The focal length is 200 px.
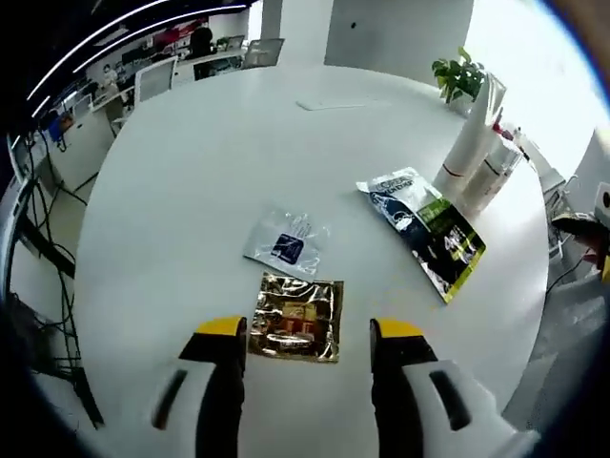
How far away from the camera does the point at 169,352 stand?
10.6 cm

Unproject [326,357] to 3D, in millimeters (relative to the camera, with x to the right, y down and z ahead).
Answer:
(12, 90, 121)

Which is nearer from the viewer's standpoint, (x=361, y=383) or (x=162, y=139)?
(x=361, y=383)

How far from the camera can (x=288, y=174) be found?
223 millimetres

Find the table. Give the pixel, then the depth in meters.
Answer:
(191, 172), 0.217 meters

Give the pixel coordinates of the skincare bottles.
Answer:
[479,153]

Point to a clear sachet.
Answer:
(286,241)

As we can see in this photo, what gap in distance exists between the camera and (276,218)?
185 mm

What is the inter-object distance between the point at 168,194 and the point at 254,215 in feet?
0.390

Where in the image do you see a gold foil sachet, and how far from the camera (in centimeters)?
[297,319], 13.5 centimeters

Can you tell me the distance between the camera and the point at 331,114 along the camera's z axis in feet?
1.110

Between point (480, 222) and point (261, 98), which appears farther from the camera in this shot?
point (261, 98)

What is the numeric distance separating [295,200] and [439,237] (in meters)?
0.160

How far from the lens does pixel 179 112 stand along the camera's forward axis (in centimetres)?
34.4

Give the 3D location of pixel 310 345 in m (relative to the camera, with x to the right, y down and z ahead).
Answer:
(0.001, 0.082, 0.125)

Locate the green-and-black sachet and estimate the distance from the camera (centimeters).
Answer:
[427,232], 18.7 centimeters

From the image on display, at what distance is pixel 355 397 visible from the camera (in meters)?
0.104

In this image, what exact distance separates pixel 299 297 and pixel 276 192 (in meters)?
0.111

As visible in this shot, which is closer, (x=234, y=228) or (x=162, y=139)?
(x=234, y=228)

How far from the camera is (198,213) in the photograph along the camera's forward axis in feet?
0.599

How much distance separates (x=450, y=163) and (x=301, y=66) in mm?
841

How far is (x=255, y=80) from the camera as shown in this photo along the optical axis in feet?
1.613
